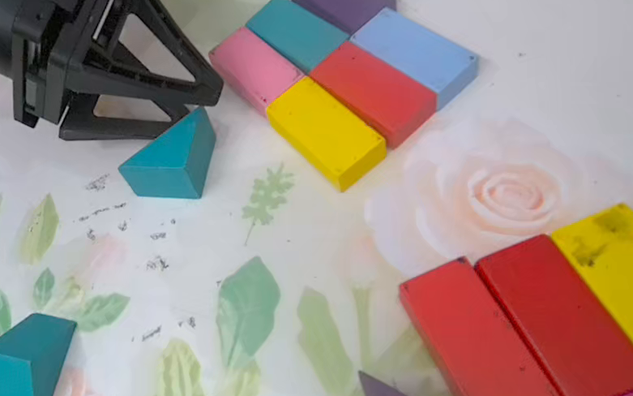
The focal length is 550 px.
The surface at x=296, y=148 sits 29.9 centimeters from the camera.
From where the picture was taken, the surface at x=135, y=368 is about 25.3 centimeters away.
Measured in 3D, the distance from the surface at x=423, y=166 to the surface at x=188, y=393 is 15.3 centimeters.
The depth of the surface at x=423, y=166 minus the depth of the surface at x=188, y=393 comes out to 4.4 centimeters.
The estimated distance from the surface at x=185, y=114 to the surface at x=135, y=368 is 13.2 centimeters.
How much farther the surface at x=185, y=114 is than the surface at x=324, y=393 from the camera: 5.9 centimeters.
